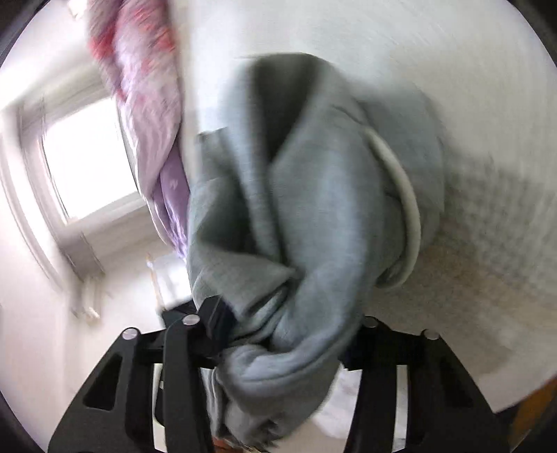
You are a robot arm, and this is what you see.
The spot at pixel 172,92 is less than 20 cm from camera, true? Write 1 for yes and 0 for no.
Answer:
0
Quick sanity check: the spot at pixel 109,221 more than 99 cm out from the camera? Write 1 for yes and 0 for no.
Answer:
1
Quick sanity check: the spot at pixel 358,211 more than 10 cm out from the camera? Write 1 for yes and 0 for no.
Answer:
0
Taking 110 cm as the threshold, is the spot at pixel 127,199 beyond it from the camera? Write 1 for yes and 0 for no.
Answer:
1
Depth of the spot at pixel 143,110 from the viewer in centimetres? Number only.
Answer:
48.3
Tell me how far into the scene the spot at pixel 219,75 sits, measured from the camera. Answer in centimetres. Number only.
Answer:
24.0
